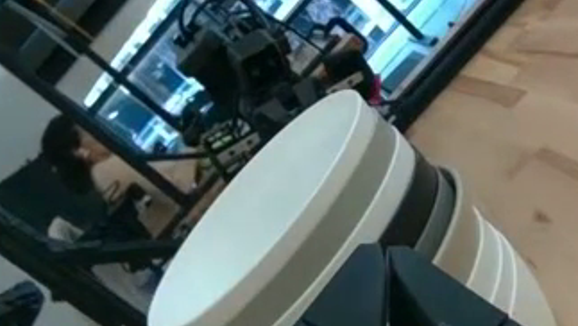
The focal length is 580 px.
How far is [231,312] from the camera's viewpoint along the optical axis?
186mm

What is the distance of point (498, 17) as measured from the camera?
72.8 cm

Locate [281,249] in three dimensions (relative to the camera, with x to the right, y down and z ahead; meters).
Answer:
(-0.002, 0.027, 0.182)

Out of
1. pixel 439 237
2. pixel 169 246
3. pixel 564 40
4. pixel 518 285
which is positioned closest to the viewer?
pixel 439 237

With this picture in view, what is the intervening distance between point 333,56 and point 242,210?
37.7 cm

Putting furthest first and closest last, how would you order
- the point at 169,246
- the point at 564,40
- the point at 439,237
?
the point at 169,246
the point at 564,40
the point at 439,237

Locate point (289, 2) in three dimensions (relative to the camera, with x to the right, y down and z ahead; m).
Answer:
(0.011, -1.218, 4.448)

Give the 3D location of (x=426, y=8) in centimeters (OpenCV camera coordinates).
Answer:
(104.4, -116.6, 430.6)

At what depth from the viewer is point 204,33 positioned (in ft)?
1.894

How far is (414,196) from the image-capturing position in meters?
0.205

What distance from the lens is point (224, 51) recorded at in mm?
569

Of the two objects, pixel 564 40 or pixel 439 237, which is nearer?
pixel 439 237

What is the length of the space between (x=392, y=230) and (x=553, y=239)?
0.705 feet

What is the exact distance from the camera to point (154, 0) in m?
4.632

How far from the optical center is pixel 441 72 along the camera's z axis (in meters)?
0.740

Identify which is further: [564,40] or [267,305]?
[564,40]

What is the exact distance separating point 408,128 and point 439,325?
693 mm

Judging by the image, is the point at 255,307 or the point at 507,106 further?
the point at 507,106

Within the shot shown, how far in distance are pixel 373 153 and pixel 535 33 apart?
0.503 meters

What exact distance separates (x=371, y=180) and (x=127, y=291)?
2.278 feet

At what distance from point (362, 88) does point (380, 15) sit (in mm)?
3961

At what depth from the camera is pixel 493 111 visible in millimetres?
571

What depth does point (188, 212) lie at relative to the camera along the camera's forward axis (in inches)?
76.59
